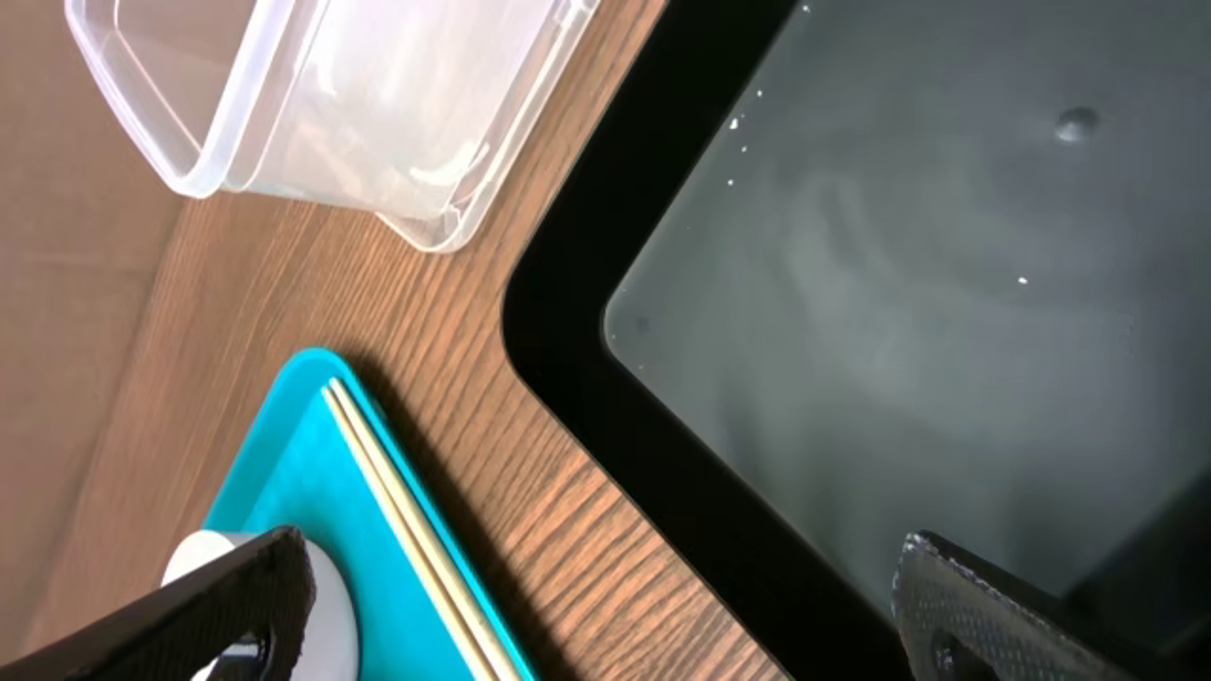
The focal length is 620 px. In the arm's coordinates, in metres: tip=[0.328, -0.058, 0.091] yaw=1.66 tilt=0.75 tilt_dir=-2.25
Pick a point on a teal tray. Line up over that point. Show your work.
Teal tray: pixel (296, 483)
Spot straight below the gripper: (795, 476)
Error right in the image ≈ -0.272 m
Error up in the image ≈ -0.030 m
Image right, in the arm's axes = (cos(yaw), sin(yaw)) = (cos(1.66), sin(1.66)) = (-0.089, 0.996)
Image up, in the arm's axes = (-sin(yaw), cos(yaw)) = (-0.996, -0.089)
Move = error right · image right + error up · image up = -0.272 · (-0.089, 0.996) + (-0.030) · (-0.996, -0.089) = (0.054, -0.268) m
Target = tip + move = (0.328, -0.058) + (0.054, -0.268) = (0.382, -0.326) m
Distance to move = √(0.054² + (-0.268)²) = 0.273 m
Already lined up (within 0.02 m)? 0.273 ≥ 0.02, so no
